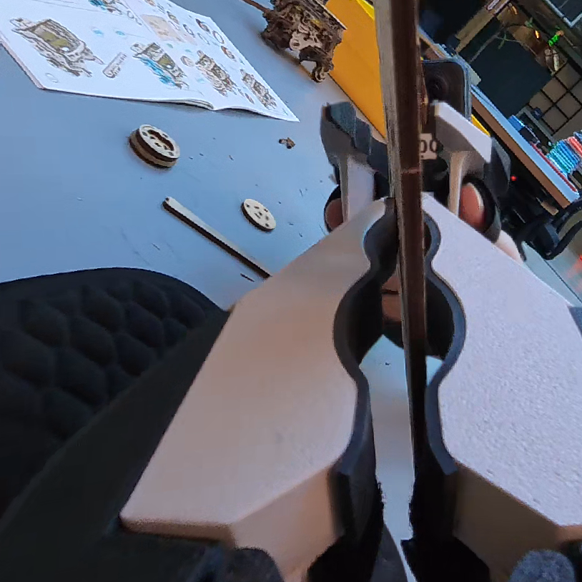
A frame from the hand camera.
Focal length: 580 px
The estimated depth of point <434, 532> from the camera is 24.4 cm.
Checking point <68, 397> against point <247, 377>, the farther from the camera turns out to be point <68, 397>.
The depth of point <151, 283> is 24.7 cm.
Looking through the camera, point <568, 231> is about 347.8 cm away.
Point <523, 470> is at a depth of 6.7 cm.
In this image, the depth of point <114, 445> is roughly 8.1 cm.
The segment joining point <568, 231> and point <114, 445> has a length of 389.8 cm.
